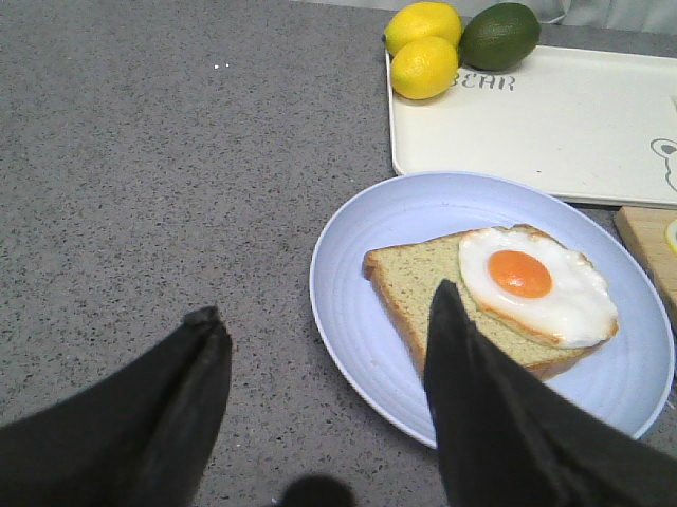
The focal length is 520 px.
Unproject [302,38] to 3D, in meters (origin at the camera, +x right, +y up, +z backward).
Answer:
(-0.044, 0.224, -0.609)

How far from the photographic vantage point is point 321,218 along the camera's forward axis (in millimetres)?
404

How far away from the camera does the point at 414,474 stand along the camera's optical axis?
276mm

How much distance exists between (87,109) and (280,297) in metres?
0.28

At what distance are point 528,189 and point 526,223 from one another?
0.03 meters

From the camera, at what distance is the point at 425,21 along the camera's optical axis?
0.53m

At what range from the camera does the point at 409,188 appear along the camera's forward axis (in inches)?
15.76

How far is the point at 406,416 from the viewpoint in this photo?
281 mm

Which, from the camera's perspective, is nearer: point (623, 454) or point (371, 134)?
point (623, 454)

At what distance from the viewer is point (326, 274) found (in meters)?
0.34

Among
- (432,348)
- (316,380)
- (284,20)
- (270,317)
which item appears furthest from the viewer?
(284,20)

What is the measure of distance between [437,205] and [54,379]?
283 mm

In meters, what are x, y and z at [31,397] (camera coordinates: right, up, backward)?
(-0.170, -0.093, -0.289)

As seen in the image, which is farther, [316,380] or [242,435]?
[316,380]

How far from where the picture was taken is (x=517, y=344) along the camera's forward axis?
0.31 meters

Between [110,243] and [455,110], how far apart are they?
34.4 centimetres

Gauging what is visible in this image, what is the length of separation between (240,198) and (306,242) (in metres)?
0.07

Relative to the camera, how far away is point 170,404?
0.08 meters

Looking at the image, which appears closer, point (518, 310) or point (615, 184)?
point (518, 310)

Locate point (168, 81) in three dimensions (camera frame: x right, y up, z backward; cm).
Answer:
(-17.1, 14.8, -52.2)

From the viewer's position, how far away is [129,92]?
1.655 feet

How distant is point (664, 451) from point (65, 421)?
334 mm

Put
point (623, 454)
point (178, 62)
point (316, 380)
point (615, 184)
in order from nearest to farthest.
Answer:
point (623, 454)
point (316, 380)
point (615, 184)
point (178, 62)
